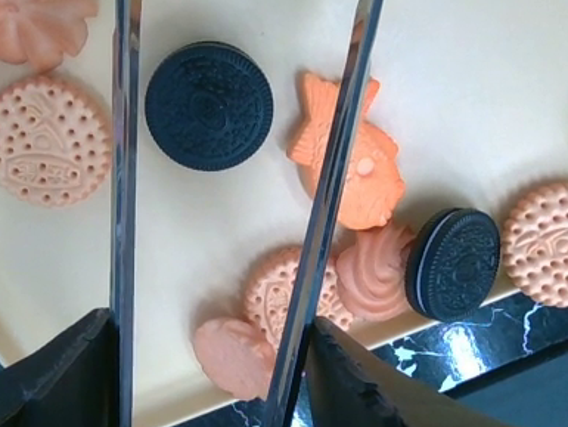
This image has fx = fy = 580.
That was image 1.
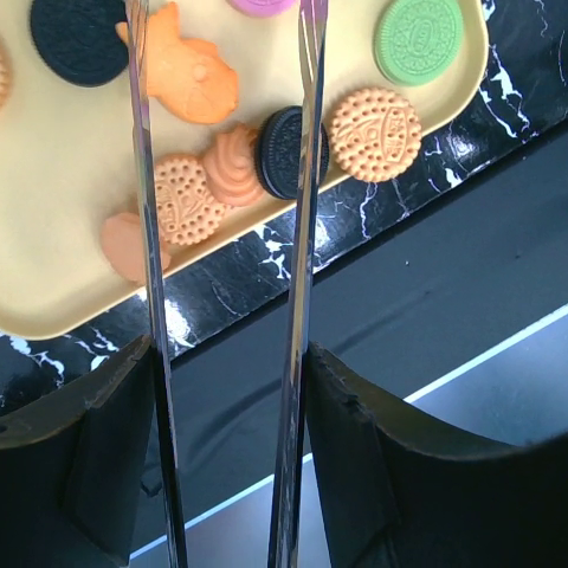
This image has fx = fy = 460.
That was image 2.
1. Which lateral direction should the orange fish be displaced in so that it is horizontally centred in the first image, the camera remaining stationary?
left
